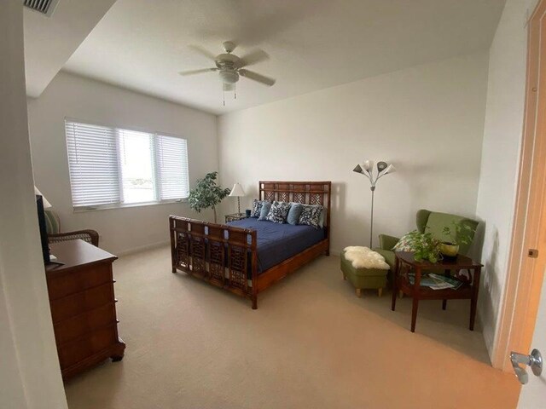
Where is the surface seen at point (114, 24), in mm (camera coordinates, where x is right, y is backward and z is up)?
(-1526, -2262, 1740)

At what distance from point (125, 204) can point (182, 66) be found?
2580mm

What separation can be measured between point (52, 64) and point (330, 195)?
3851mm

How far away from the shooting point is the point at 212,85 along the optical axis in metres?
3.80

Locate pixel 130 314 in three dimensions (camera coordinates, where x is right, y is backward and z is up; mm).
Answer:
(-1466, -2420, -1140)

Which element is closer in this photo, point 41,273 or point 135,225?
point 41,273

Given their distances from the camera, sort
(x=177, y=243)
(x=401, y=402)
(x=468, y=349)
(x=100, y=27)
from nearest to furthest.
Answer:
(x=401, y=402) < (x=468, y=349) < (x=100, y=27) < (x=177, y=243)

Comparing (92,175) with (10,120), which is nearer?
(10,120)

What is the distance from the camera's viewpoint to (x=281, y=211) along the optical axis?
406cm

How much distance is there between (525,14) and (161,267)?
180 inches

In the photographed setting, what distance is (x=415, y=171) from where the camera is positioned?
331 centimetres

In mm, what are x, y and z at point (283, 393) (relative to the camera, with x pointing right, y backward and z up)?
(71, -1571, -1266)

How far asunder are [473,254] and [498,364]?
1475mm

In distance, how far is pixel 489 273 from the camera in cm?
213

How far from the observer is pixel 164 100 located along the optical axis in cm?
457

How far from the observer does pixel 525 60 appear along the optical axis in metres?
1.56

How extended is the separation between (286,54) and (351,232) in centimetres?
279

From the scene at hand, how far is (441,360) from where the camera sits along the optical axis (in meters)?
1.83

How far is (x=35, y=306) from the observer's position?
49cm

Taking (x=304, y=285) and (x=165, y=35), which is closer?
(x=165, y=35)

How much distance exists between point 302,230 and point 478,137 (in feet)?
8.13

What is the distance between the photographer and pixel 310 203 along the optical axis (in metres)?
4.24

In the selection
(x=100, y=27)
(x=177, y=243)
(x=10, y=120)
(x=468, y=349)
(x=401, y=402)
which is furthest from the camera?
(x=177, y=243)
